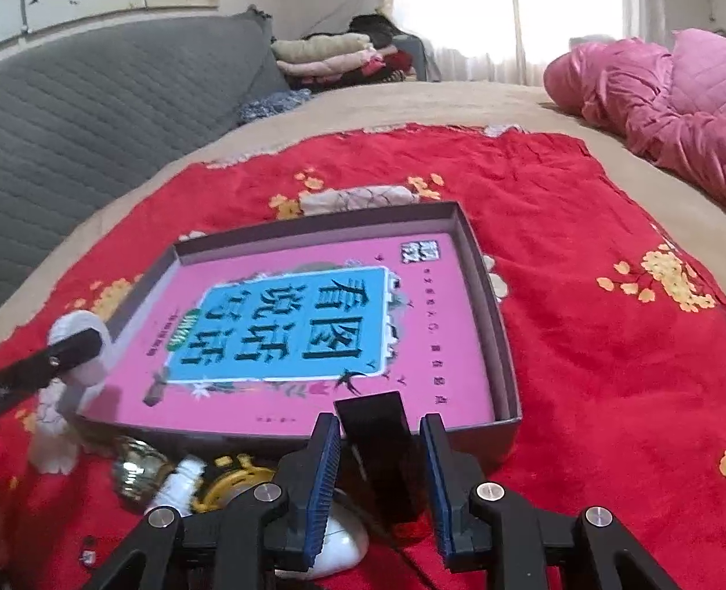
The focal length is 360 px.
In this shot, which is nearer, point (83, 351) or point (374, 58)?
point (83, 351)

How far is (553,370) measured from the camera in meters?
0.187

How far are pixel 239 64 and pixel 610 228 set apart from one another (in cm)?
159.5

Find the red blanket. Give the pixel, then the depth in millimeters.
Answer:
[592,282], 237 millimeters

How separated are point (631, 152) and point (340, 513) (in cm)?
79.7

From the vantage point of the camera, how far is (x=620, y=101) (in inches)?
21.88

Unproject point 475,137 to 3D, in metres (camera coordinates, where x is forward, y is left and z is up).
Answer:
(0.568, -0.192, 0.282)

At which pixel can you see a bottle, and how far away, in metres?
[180,488], 0.150 metres

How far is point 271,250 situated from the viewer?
351 mm

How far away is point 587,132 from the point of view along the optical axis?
64.3 centimetres

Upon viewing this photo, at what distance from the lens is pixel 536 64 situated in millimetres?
2026

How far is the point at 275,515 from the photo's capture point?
0.061 metres

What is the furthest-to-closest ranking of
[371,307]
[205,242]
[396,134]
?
1. [396,134]
2. [205,242]
3. [371,307]

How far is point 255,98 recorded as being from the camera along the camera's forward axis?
55.25 inches

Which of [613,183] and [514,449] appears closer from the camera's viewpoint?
[514,449]

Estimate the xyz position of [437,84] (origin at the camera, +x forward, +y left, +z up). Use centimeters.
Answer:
(140.1, -31.8, 96.4)

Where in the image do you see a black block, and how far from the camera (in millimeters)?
[383, 456], 102 millimeters

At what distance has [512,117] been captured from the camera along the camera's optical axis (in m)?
0.755

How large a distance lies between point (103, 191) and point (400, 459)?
3.263 feet

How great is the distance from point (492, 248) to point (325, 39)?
73.64 inches
